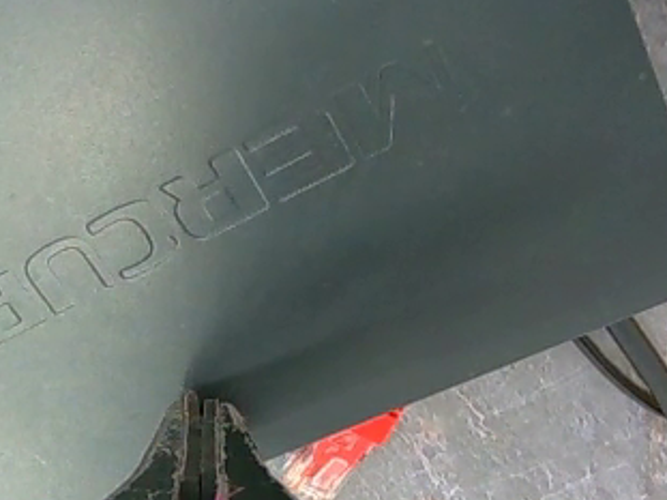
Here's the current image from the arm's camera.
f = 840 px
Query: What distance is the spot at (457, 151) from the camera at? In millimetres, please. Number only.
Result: 128
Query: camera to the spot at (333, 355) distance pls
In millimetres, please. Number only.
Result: 142
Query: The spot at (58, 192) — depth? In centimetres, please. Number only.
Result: 12.9
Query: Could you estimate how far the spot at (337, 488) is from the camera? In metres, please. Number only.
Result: 0.193
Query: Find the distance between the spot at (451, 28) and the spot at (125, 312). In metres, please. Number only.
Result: 0.068
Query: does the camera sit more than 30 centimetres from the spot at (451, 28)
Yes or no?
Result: no
